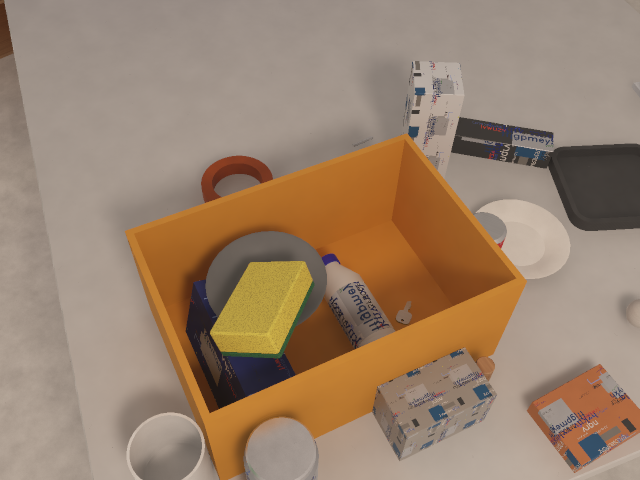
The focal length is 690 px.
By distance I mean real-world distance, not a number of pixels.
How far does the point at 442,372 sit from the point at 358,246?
26.0 centimetres

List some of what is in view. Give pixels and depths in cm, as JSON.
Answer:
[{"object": "sponge", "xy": [263, 309], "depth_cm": 72.2}]

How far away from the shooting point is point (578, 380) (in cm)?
84.8

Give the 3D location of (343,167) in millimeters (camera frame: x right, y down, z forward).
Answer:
(30, -93, 881)

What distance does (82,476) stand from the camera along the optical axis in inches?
58.90

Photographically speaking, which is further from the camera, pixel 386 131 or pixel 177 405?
pixel 386 131

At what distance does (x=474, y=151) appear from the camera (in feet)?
3.635

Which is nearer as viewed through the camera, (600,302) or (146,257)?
(146,257)

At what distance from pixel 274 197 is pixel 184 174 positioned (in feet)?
0.895

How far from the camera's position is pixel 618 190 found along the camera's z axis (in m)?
1.075

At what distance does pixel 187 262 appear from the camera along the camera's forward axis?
87.8 cm

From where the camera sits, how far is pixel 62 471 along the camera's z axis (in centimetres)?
150.2

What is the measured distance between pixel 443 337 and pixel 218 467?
0.940 feet

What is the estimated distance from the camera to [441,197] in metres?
0.860

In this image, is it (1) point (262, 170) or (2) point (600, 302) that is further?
(1) point (262, 170)

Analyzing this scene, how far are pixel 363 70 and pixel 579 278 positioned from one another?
1.757ft

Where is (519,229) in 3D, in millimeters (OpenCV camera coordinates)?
(296, -16, 1022)

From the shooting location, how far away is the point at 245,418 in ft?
2.257
